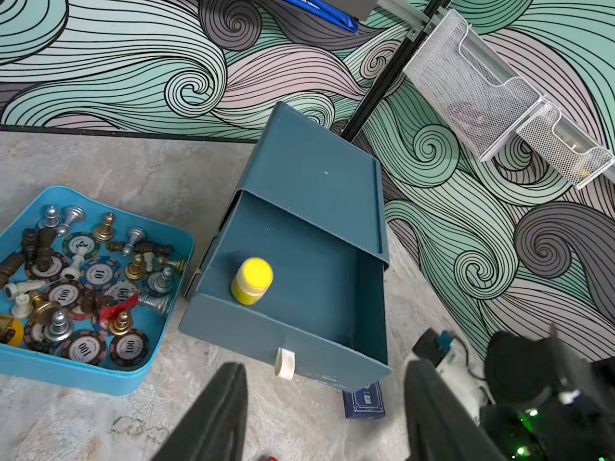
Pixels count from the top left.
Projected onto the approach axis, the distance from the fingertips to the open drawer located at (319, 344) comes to 12.6 centimeters.
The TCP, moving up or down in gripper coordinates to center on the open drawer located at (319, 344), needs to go 13.9 centimeters down.
